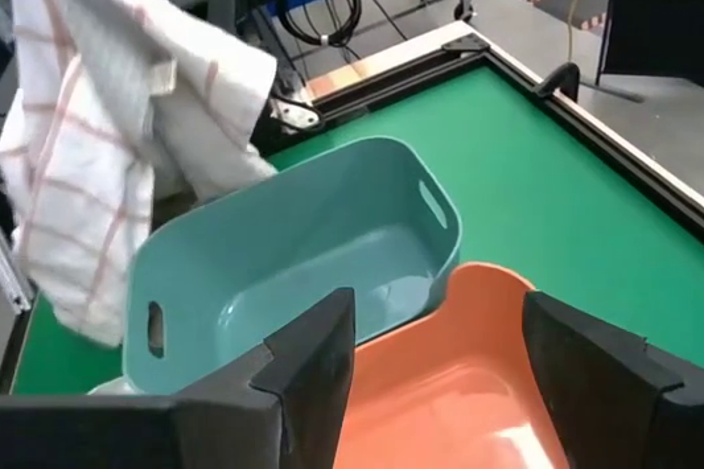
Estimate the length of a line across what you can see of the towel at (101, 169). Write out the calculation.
Physical size ≈ 25.8 cm
Edges: (0, 168), (273, 171)
Size in the image = √((273 - 0)² + (171 - 168)²) = 273 px
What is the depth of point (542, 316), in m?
0.092
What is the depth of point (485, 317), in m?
0.342
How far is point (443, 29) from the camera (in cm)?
80.6
